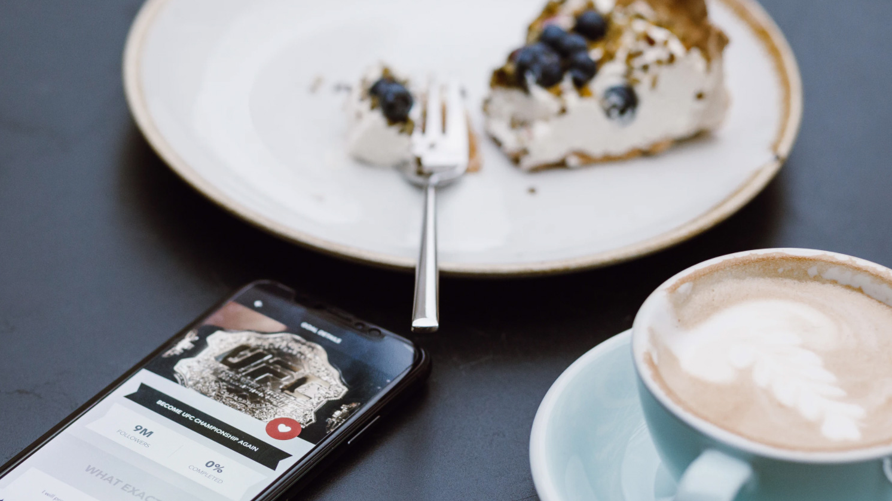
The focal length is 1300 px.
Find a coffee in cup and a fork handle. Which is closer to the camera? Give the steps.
Coffee in cup: at (801, 356), depth ≈ 40.1 cm
Fork handle: at (427, 269), depth ≈ 48.3 cm
Comparison: 40.1 < 48.3
Answer: coffee in cup
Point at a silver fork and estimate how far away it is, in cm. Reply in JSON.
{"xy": [430, 175], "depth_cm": 56.0}
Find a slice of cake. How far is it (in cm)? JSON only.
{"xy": [388, 119], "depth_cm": 57.5}
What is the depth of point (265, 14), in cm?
65.1
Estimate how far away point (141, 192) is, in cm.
56.8
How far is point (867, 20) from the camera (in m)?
0.706
